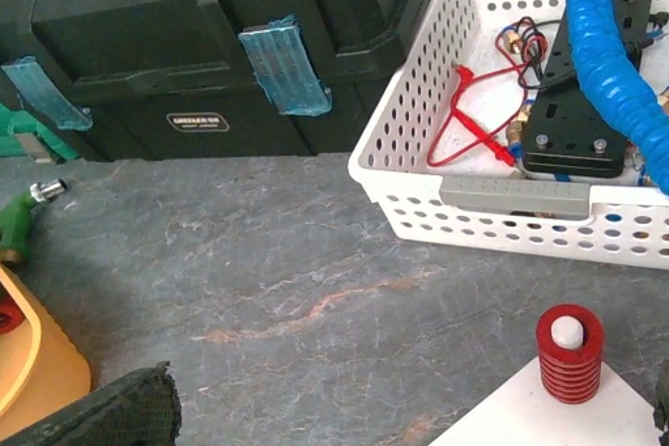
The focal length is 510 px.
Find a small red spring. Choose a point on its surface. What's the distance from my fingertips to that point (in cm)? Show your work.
Where the fingertips would meet: at (402, 388), depth ≈ 9.6 cm
Small red spring: at (567, 357), depth ≈ 22.2 cm
Ahead = object depth − fingertip depth = 22.2 − 9.6 = 12.6 cm
Right of the fingertips ≈ 7.4 cm
Down from the fingertips ≈ 3.0 cm
Straight-line distance = √(ahead² + right² + down²) = √(12.6² + 7.4² + 3.0²) = 14.9 cm
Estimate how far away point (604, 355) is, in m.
0.281
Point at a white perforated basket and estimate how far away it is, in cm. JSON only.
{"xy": [427, 151], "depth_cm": 40.7}
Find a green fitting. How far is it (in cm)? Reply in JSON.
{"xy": [12, 220], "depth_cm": 48.4}
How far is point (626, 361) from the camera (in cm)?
27.5
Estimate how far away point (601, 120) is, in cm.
34.9
